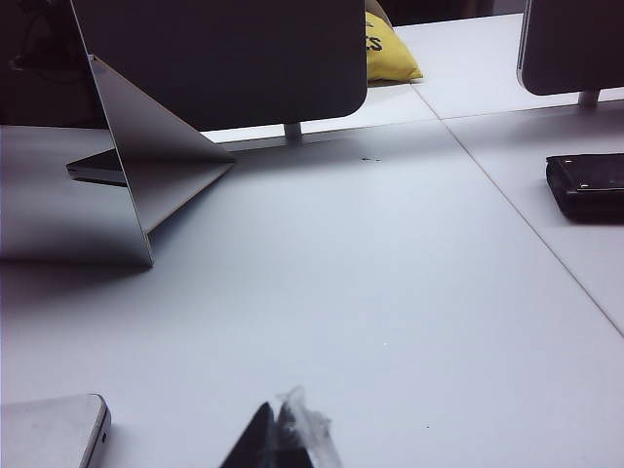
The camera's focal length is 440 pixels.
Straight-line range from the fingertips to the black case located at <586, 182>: 38.7 cm.
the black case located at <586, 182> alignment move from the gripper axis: 23.6 cm to the right and 8.3 cm down.
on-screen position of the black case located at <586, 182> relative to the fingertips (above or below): Above.
